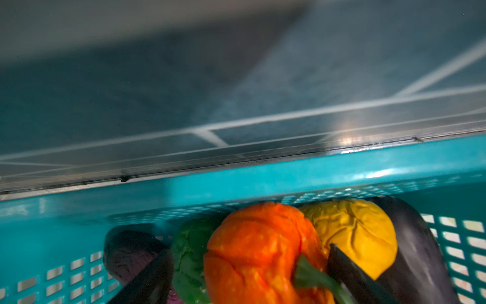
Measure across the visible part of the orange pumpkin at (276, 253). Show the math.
Actual size ≈ 6.2 cm
Endpoints: (207, 253), (322, 253)
Size in pixels = 322 − 207 = 115 px
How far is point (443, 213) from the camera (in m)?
0.131
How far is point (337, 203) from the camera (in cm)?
12.2
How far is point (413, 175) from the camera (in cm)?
7.0
